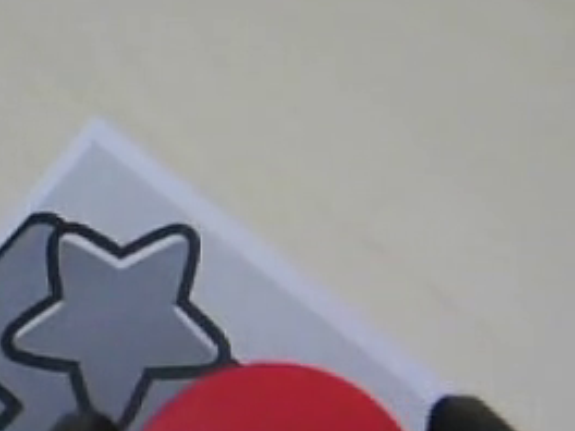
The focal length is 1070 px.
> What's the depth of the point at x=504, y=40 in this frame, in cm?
19.9 centimeters
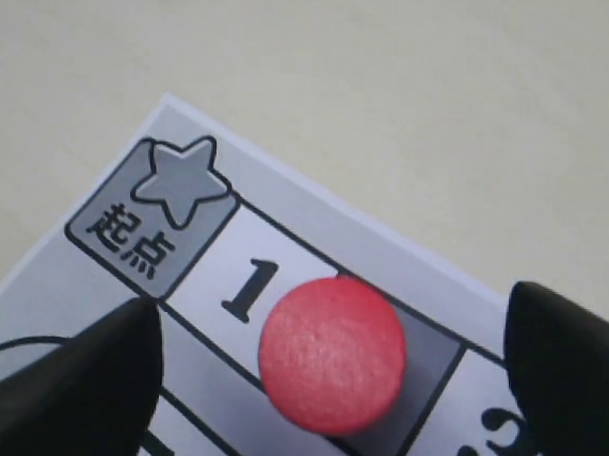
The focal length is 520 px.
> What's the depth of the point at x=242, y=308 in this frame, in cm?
18.4 centimeters
